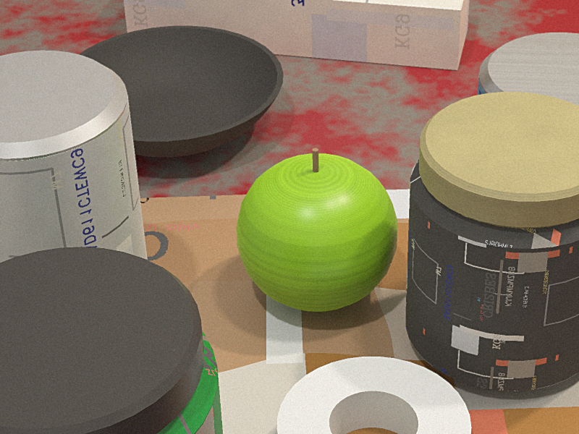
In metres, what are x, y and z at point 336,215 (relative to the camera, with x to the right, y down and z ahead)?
(0.018, -0.001, 0.500)

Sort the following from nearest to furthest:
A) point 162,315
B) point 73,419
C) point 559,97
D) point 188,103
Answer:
point 73,419, point 162,315, point 559,97, point 188,103

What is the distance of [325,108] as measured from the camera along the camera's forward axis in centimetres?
67.0

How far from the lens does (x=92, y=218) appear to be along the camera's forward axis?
472mm

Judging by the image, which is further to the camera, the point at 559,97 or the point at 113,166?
the point at 559,97

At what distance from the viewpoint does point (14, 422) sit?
323 mm

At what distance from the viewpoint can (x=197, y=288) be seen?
553 millimetres

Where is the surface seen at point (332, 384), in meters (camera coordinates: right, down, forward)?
(0.016, 0.062, 0.475)

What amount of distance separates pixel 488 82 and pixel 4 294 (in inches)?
12.75

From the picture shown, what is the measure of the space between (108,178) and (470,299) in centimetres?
14.0

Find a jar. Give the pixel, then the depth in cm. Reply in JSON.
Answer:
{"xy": [496, 241], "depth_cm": 45.0}

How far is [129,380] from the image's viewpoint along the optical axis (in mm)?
334

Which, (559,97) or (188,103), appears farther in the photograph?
(188,103)

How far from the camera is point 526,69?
62.6 centimetres

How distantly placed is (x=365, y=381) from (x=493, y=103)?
0.116 m

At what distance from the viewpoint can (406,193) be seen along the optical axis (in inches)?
23.83

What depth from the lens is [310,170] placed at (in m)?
0.514
